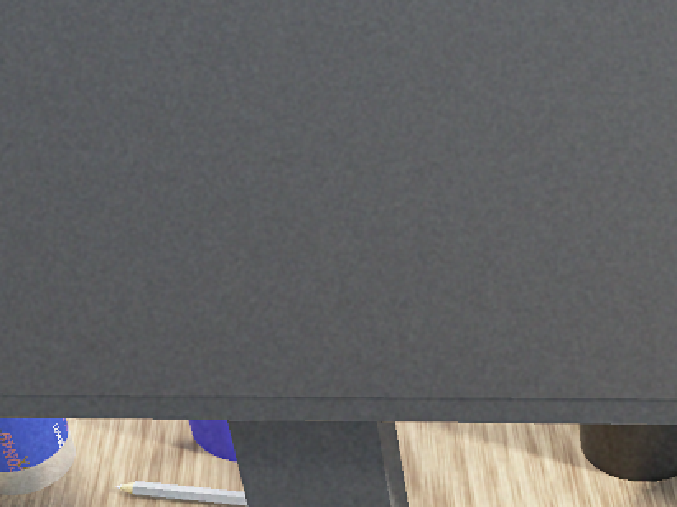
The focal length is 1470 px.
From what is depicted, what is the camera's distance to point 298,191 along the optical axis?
45.5cm

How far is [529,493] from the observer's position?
67.8 cm

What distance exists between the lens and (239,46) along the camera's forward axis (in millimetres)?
431

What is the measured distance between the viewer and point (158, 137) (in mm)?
453

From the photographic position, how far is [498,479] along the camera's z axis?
0.688m

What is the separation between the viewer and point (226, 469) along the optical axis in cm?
72.3

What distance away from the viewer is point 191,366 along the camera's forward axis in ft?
1.647

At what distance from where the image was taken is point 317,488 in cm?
53.6

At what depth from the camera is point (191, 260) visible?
47.7 centimetres
